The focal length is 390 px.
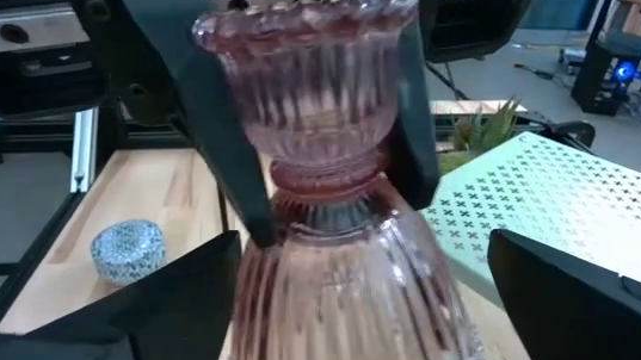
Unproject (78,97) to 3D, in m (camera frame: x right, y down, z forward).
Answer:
(-0.085, -0.029, 0.140)

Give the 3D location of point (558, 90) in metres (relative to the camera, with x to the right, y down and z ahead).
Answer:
(2.144, -0.814, 3.402)

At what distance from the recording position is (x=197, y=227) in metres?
0.452

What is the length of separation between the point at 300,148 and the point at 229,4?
0.070 meters

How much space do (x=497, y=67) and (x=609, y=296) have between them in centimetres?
439.5

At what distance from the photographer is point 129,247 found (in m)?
0.362

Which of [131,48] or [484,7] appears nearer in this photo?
[131,48]

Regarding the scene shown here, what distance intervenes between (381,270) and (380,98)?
34 mm

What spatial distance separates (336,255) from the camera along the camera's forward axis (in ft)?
0.255

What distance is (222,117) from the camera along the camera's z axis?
0.272 feet

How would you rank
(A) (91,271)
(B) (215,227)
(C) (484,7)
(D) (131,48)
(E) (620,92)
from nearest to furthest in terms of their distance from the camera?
(D) (131,48) → (C) (484,7) → (A) (91,271) → (B) (215,227) → (E) (620,92)

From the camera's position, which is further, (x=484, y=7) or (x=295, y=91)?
(x=484, y=7)

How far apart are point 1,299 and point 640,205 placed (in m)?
0.535

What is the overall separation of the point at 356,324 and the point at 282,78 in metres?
0.050

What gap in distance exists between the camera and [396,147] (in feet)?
0.276

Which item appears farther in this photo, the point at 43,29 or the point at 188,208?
the point at 188,208

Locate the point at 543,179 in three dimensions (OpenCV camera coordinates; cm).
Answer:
(17.8, -0.1, 30.1)

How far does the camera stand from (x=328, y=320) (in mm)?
78

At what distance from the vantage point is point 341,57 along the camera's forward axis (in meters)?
0.070

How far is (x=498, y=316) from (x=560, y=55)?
476.1 cm

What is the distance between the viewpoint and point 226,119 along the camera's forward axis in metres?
0.083

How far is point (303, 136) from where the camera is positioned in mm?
76

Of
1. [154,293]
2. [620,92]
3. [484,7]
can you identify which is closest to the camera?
[154,293]
